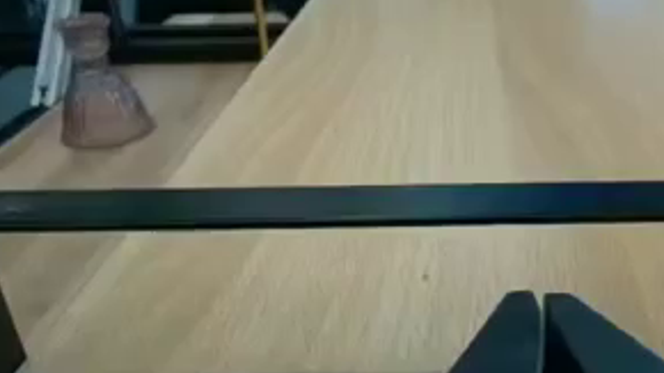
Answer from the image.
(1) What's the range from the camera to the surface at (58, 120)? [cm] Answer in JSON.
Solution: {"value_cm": 67.7}
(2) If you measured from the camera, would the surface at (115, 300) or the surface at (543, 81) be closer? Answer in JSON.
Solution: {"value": "surface at (115, 300)"}
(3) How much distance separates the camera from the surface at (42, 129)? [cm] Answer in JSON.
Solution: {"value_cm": 65.7}
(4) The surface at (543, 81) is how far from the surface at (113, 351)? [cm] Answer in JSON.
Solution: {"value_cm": 16.8}
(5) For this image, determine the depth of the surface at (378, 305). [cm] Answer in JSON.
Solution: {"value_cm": 14.4}
